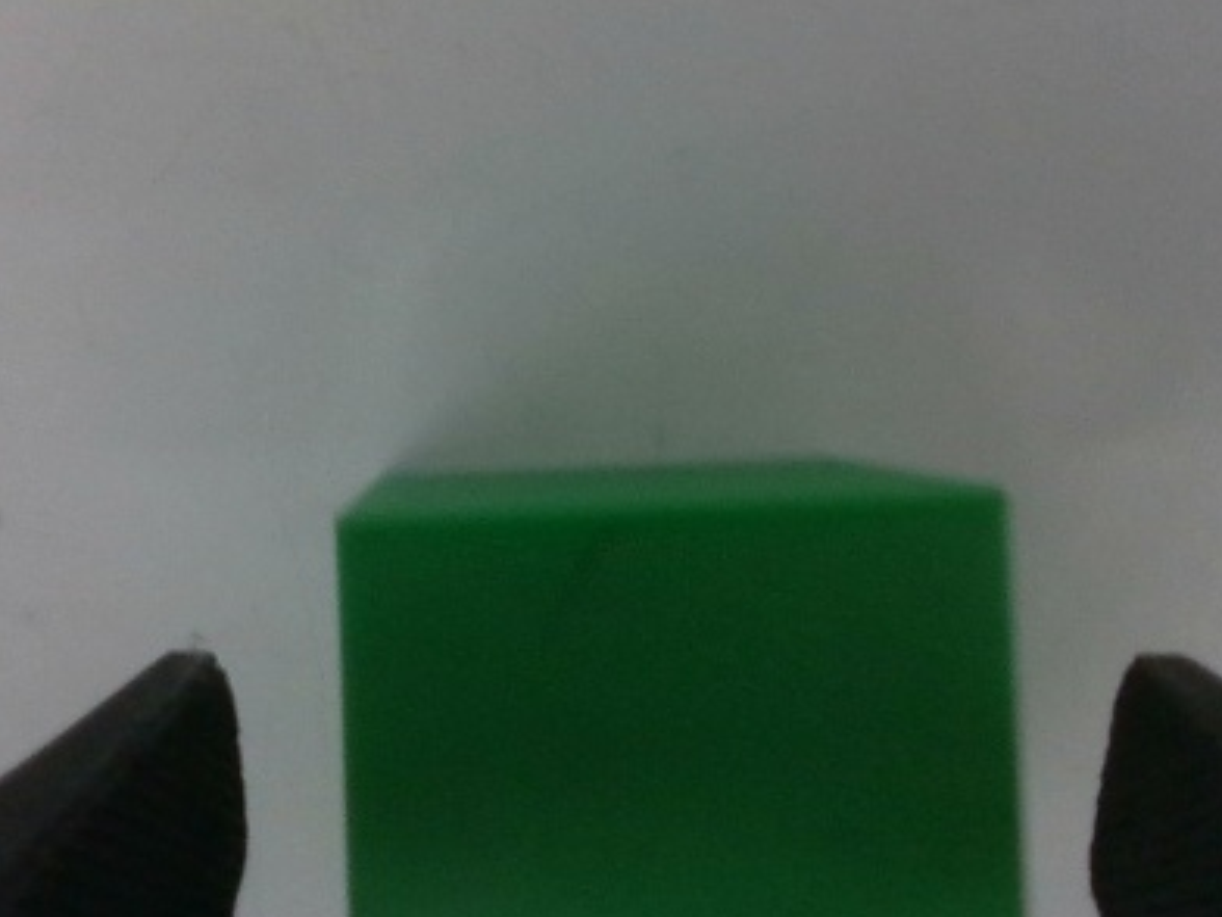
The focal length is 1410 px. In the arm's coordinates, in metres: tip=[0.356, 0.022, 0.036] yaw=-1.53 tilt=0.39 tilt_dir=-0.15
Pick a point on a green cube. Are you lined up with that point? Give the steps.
Green cube: at (678, 656)
Going straight down, the gripper lands at: (672, 769)
Error right in the picture ≈ -0.002 m
Error up in the picture ≈ 0.011 m
Picture right, in the arm's axes = (cos(yaw), sin(yaw)) = (cos(-1.53), sin(-1.53)) = (0.041, -0.999)
Picture up, in the arm's axes = (-sin(yaw), cos(yaw)) = (0.999, 0.041)
Move = error right · picture right + error up · picture up = -0.002 · (0.041, -0.999) + 0.011 · (0.999, 0.041) = (0.011, 0.002) m
Goal = tip + move = (0.356, 0.022) + (0.011, 0.002) = (0.367, 0.024) m
Length of the move = √(0.011² + 0.002²) = 0.011 m
Lined up (within 0.02 m)? 0.011 < 0.02, so yes
